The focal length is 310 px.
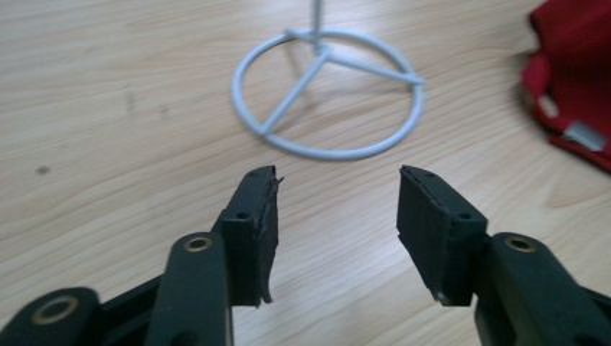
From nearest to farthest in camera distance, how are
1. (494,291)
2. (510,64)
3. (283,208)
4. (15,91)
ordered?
(494,291)
(283,208)
(15,91)
(510,64)

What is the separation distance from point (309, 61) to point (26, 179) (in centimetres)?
20.2

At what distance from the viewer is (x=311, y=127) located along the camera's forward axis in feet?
0.688

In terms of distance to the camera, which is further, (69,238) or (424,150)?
(424,150)

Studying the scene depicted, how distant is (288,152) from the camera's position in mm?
197

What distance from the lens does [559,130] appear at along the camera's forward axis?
0.683 ft

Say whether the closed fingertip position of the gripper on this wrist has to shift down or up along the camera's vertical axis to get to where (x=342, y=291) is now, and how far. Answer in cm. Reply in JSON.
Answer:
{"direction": "down", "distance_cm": 5.0}

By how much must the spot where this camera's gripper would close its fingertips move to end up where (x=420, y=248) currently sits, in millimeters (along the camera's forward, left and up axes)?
(-25, -23, -14)

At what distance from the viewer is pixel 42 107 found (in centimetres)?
21.3

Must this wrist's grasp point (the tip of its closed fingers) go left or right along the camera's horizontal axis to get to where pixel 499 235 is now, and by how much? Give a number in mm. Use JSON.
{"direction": "right", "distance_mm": 34}

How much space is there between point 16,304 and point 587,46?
1.177 feet

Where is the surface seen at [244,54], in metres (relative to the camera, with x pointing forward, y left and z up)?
(0.252, 0.050, 0.096)

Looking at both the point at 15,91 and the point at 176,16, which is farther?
the point at 176,16

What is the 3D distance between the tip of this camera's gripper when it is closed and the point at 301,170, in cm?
7.8

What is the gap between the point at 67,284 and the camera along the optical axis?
5.88 inches

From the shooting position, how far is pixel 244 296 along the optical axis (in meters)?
0.077

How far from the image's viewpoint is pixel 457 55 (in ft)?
0.853

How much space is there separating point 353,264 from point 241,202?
0.096m

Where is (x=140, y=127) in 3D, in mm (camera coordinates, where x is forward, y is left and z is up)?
(205, 109, 30)

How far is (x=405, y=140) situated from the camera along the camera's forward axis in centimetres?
20.6

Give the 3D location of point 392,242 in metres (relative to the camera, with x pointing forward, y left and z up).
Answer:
(0.166, -0.046, -0.037)

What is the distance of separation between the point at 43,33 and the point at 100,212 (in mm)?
197

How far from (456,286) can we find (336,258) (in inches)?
3.45

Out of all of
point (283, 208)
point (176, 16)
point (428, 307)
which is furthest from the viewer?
point (176, 16)

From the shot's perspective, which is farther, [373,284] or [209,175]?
[209,175]

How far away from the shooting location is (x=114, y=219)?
0.554 feet

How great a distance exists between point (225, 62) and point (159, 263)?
0.524 feet
